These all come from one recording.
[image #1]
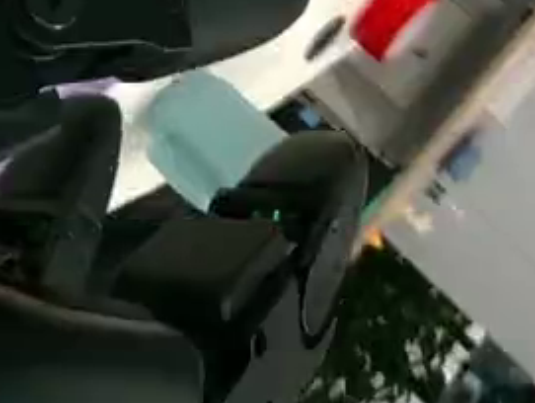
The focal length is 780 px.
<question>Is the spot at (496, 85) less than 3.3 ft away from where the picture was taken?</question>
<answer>no</answer>
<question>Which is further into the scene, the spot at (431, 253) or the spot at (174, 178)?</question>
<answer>The spot at (431, 253), I'd say.</answer>
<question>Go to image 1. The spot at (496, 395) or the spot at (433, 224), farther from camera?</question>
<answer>I think the spot at (496, 395).</answer>
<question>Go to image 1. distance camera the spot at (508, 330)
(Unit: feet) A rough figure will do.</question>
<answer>Its depth is about 9 ft.</answer>
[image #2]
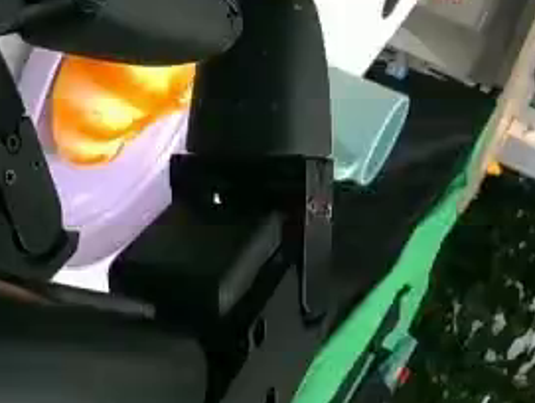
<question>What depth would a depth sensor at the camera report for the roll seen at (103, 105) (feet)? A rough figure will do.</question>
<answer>The depth is 1 ft.</answer>
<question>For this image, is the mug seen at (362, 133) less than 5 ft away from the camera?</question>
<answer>yes</answer>
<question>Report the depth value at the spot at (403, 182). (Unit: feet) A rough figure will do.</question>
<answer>It's roughly 4 ft from the lens.</answer>
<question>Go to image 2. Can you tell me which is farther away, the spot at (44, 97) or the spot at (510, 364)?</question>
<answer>It would be the spot at (510, 364).</answer>
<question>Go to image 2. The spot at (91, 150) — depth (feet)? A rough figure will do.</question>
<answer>Approximately 1 ft.</answer>
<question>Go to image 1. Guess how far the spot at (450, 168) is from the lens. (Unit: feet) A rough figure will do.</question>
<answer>Around 8 ft.</answer>
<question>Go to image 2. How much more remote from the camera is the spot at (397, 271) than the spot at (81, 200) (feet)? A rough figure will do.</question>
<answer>2 ft, approximately.</answer>
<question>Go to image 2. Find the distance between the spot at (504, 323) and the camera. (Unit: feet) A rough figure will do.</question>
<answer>Somewhere near 13 ft.</answer>
